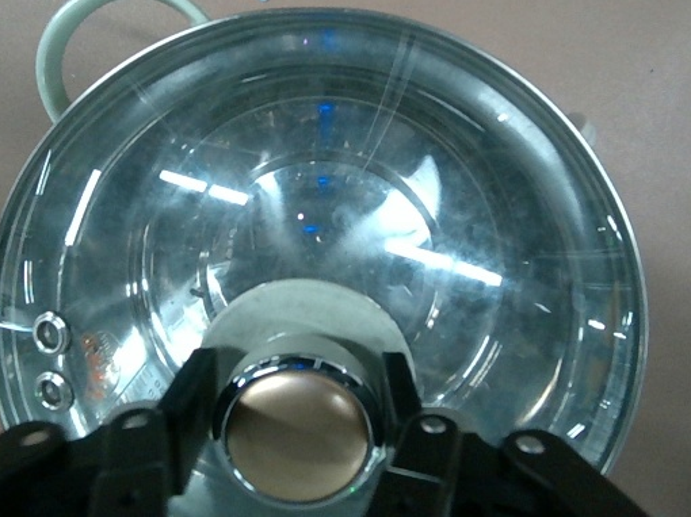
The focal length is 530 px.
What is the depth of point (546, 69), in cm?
30.8
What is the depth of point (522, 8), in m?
0.304
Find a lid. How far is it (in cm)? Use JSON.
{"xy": [441, 209], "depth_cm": 24.2}
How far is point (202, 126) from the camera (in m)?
0.212
